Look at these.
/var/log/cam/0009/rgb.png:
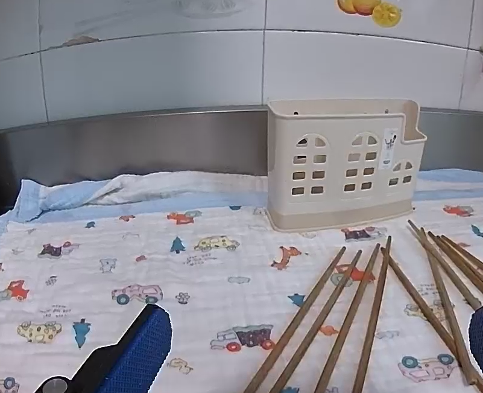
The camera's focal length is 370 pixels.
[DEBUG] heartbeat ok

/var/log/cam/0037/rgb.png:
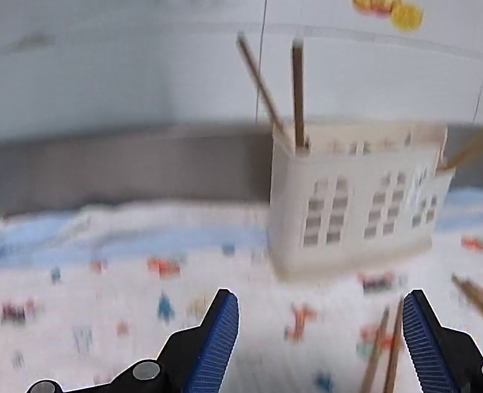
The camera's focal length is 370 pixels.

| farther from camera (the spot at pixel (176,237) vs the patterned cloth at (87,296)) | The spot at pixel (176,237) |
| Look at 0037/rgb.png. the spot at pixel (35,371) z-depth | 0.26 meters |
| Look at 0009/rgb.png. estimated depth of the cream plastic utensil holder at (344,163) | 0.40 meters |
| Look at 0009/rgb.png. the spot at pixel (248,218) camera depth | 0.47 meters |
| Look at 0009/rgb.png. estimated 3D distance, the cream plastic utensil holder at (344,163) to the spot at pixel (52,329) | 0.35 meters |
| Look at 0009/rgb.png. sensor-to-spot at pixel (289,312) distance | 0.32 meters |
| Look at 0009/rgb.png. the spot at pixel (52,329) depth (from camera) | 0.30 meters |
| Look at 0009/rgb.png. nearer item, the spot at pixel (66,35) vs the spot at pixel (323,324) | The spot at pixel (323,324) |
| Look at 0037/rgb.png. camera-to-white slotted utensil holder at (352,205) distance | 0.32 meters |
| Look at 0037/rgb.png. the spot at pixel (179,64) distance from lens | 0.39 meters |
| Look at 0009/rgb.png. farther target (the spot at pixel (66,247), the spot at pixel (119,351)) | The spot at pixel (66,247) |
